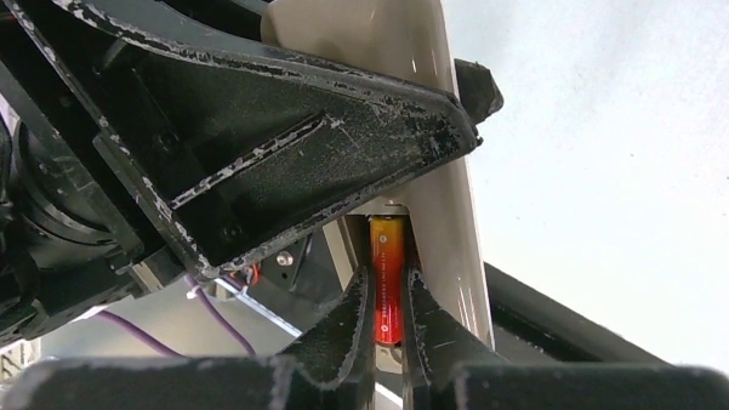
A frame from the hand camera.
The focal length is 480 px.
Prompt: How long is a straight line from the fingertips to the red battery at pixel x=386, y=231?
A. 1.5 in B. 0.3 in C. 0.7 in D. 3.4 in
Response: C.

